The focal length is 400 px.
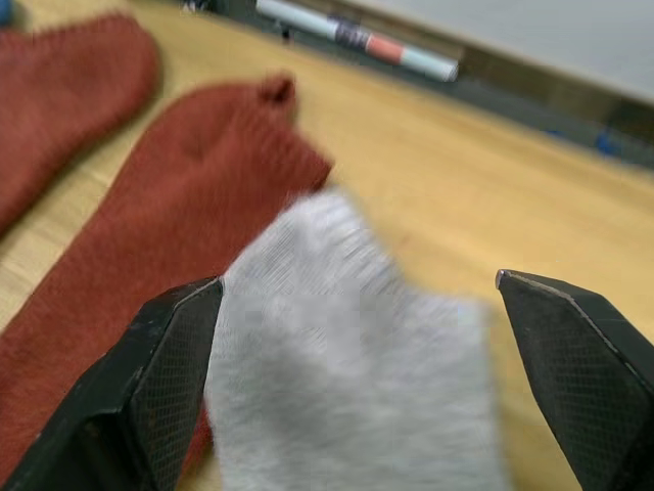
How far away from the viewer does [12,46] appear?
19.0 centimetres

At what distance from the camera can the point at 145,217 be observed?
14.3 centimetres

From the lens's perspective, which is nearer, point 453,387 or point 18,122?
point 453,387

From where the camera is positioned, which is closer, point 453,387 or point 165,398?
point 165,398

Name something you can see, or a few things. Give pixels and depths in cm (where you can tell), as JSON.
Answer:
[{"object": "light grey sock", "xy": [347, 358], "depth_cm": 12.1}, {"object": "marker pen", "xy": [358, 42]}]

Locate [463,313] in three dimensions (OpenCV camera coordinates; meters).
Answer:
(0.041, 0.022, 0.123)

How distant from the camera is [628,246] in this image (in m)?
0.14

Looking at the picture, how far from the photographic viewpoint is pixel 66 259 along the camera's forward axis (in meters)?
0.14

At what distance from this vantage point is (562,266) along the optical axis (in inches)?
5.40

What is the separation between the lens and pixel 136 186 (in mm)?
150

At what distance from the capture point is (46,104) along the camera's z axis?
0.559ft

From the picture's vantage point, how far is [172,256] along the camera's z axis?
136mm

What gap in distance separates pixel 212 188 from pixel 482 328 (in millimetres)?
102

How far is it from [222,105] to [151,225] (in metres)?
0.06

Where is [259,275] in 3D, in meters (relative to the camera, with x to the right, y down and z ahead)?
(-0.023, 0.011, 0.129)

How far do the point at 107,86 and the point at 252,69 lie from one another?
0.06 m

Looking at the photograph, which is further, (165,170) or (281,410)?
(165,170)

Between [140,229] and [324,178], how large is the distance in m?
0.07
